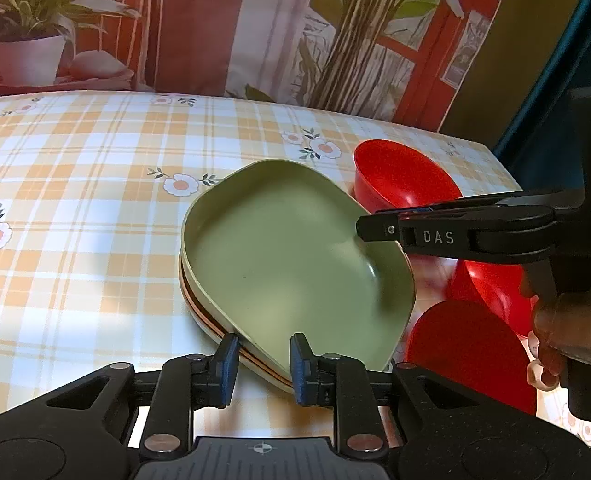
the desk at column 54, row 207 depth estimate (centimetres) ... 24.0
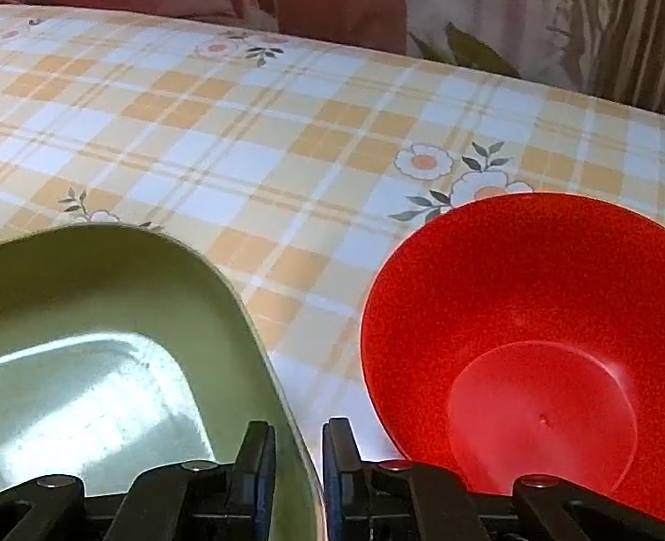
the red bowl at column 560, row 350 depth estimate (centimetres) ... 22.4
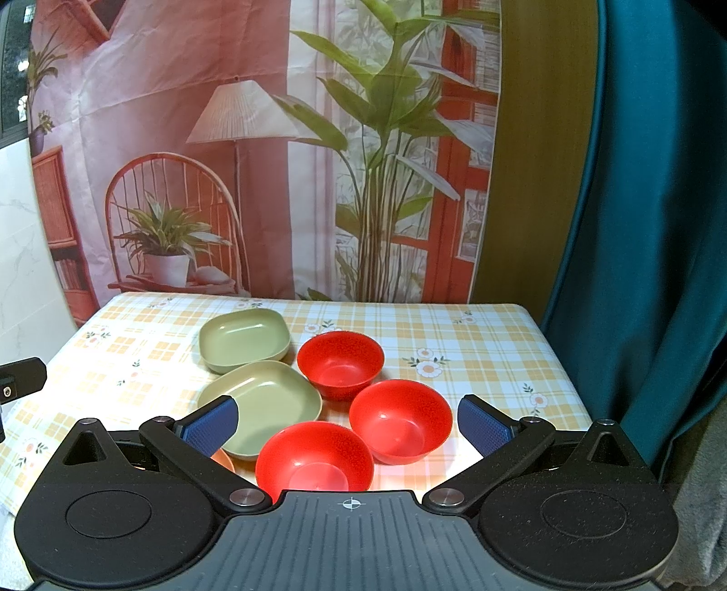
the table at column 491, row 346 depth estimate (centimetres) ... 56.9
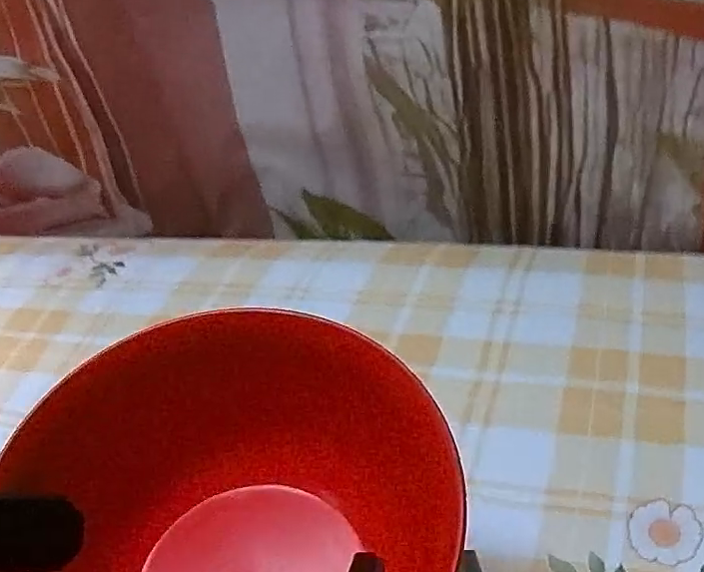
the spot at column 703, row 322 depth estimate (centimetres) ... 31.5
